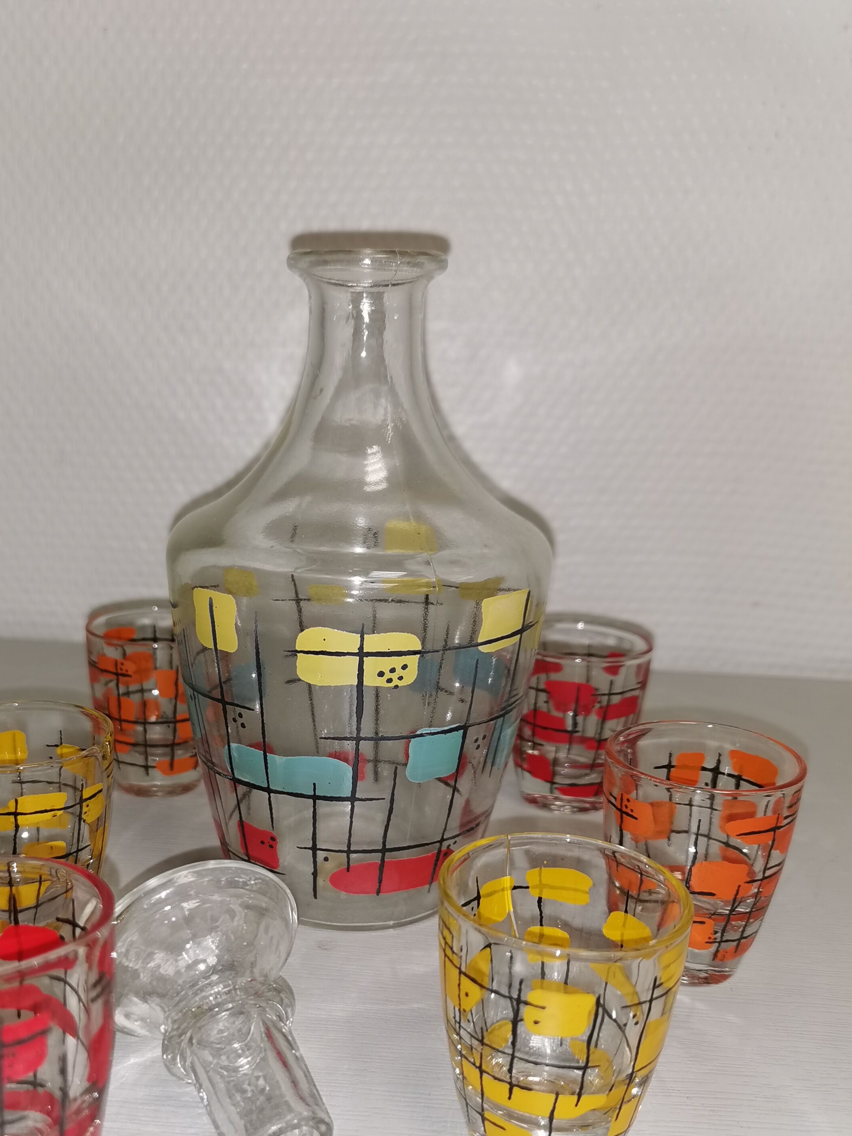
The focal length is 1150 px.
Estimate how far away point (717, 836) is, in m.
0.250
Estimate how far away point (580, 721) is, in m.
0.339
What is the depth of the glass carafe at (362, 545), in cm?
29.3
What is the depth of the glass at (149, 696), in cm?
36.9
